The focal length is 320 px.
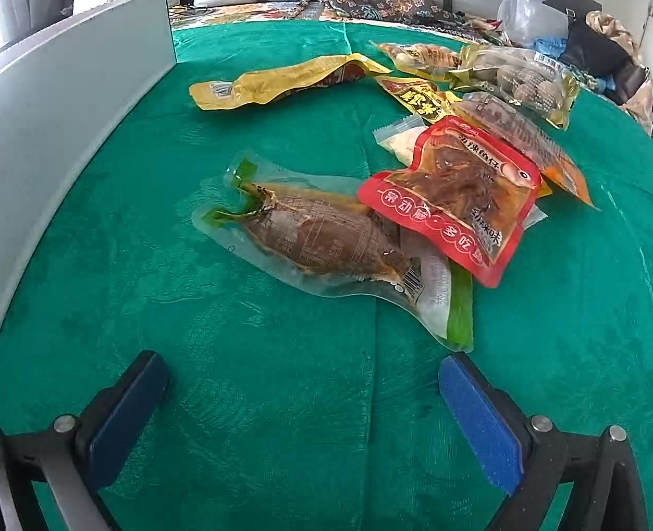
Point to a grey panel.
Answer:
[11,175]

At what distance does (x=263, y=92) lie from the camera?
193mm

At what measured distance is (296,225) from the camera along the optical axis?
0.12 meters

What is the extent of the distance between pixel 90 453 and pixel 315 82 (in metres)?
0.24

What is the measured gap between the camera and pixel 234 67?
0.26 m

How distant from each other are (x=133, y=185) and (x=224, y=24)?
0.41 metres

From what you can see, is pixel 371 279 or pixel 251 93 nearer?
pixel 371 279

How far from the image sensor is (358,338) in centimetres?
11.7

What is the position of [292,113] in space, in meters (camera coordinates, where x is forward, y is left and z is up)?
(0.206, 0.022, 0.106)

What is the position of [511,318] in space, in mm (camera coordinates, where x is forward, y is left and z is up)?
(125, -83, -24)

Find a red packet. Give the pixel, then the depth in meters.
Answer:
(454, 201), 0.130 meters

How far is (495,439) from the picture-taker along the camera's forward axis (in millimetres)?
67

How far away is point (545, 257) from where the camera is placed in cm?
14.7

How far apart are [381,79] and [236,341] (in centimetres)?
23.8

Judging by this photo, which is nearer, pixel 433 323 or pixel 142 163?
pixel 433 323

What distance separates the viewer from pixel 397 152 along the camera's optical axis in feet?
0.57

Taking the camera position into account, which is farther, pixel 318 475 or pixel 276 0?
pixel 276 0

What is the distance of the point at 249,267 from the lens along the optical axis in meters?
0.13

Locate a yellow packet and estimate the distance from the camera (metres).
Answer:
(276, 83), 0.199 metres

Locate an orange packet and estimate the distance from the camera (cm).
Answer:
[553,154], 18.2 cm

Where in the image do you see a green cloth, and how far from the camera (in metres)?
(297, 399), 0.102 metres

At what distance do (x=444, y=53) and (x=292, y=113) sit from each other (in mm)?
198
